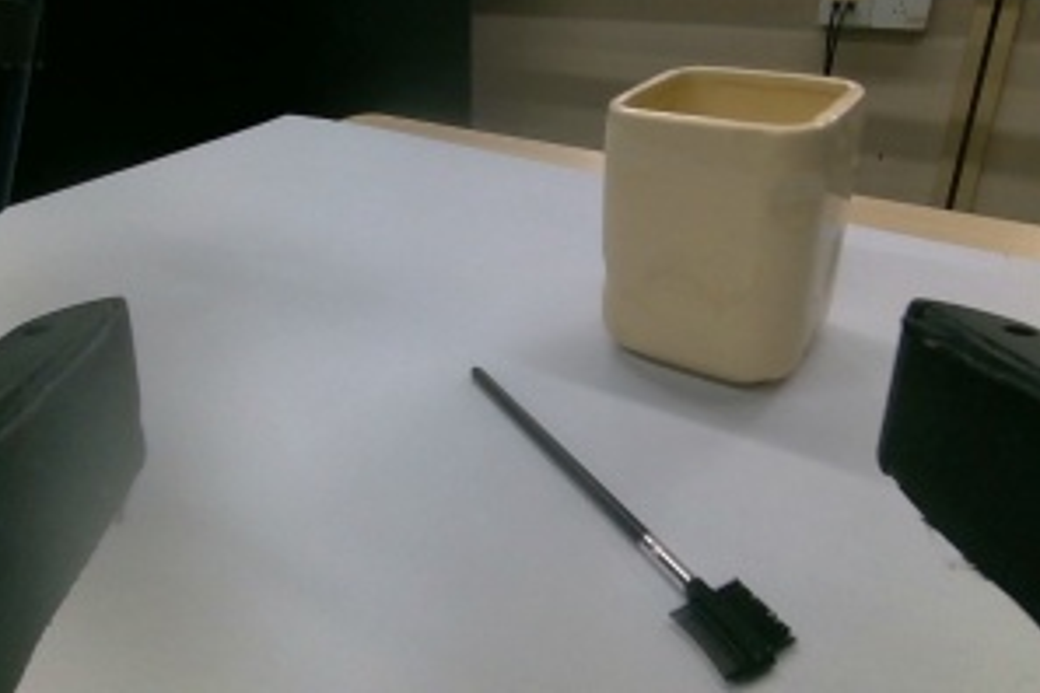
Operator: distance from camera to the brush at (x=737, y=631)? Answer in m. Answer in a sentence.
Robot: Relative to the camera, the brush at (x=737, y=631) sits at a depth of 0.21 meters.
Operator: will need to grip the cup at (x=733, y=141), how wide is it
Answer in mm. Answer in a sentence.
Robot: The physical width of the cup at (x=733, y=141) comes out to 91 millimeters.
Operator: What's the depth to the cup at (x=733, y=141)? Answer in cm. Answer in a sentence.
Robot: Along the camera's viewing axis, the cup at (x=733, y=141) is 26 centimeters out.
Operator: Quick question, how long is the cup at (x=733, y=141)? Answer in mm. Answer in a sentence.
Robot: Measured along its longest side, the cup at (x=733, y=141) is about 134 millimeters.
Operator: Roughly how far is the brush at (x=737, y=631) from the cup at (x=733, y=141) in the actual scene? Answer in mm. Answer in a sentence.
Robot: The distance from the brush at (x=737, y=631) to the cup at (x=733, y=141) is 155 millimeters.
